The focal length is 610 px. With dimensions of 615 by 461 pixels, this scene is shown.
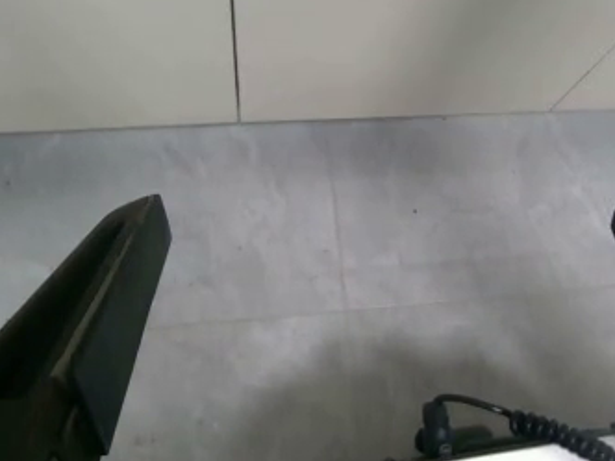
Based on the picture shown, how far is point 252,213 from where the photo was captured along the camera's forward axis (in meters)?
0.82

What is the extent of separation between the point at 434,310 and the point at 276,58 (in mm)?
393

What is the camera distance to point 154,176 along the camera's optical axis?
824 millimetres

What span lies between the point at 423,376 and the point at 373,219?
0.22 m

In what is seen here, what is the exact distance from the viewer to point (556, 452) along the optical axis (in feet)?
1.66

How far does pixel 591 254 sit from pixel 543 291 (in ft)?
0.34

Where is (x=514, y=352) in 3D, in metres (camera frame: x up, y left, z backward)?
(-0.168, -0.282, -0.790)

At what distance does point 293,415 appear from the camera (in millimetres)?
747

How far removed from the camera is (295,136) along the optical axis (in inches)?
33.82

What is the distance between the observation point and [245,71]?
64.2 cm

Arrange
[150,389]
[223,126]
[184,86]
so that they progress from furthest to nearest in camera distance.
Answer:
[223,126]
[150,389]
[184,86]

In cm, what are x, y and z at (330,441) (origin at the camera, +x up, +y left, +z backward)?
(-26.5, -2.9, -73.8)

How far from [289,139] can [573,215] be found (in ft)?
1.44

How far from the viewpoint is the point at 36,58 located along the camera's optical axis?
1.912 ft

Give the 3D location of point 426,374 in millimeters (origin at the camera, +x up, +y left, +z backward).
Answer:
(-191, -158, -771)

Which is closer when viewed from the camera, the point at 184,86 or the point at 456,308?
the point at 184,86

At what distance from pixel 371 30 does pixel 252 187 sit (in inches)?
12.24

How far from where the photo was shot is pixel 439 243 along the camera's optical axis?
0.83 meters

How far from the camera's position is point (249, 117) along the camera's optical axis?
737 millimetres

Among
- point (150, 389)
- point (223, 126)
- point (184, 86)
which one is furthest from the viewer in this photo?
point (223, 126)

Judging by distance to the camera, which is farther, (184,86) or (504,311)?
(504,311)

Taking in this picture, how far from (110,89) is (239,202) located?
240 mm

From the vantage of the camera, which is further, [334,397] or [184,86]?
[334,397]
